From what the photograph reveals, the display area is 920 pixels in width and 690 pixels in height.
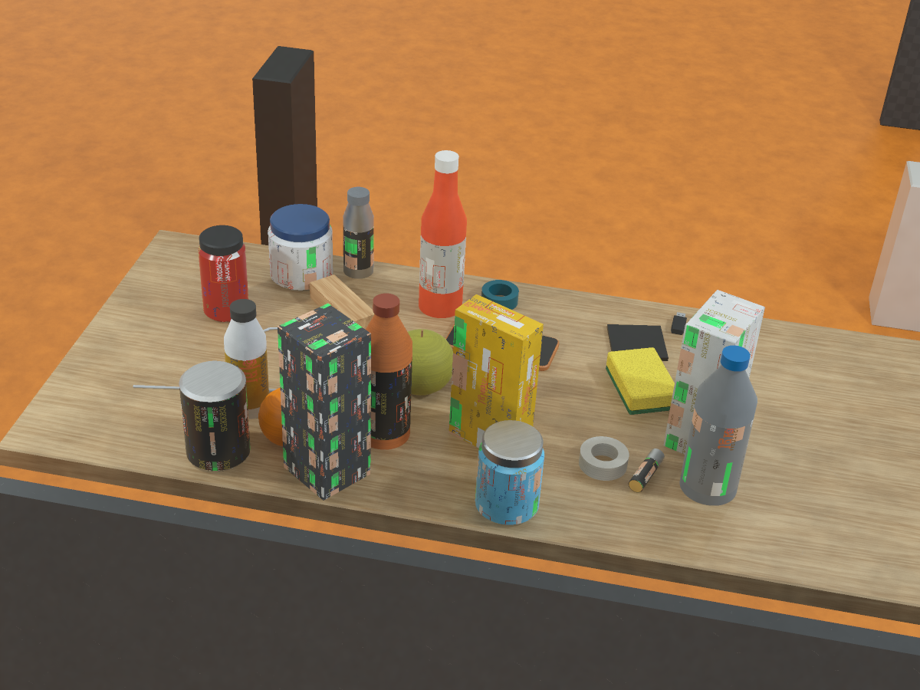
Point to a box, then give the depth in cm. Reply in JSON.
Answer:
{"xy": [492, 368], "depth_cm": 147.4}

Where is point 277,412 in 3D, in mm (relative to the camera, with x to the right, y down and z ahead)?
(-210, 77, 1499)

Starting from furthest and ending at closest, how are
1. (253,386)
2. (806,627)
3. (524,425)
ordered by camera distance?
1. (253,386)
2. (524,425)
3. (806,627)

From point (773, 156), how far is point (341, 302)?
8.482 ft

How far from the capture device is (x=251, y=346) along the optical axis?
1518 mm

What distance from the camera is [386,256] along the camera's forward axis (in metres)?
3.448

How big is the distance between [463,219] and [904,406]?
611mm

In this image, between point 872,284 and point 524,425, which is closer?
point 524,425

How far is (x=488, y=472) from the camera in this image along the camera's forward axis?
1.410 meters

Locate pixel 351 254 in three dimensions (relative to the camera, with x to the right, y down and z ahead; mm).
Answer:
(-151, -126, 1814)

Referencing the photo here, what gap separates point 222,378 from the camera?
1.462 meters

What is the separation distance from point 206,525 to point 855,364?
948 mm

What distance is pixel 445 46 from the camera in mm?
4567

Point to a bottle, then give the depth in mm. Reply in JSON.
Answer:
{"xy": [358, 234], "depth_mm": 1793}

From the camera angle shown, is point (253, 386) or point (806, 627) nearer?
point (806, 627)

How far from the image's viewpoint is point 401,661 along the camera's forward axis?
1.208m

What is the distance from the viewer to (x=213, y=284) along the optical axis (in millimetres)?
1696

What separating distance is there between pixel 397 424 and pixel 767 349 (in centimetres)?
53.9

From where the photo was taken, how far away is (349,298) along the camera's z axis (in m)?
1.750
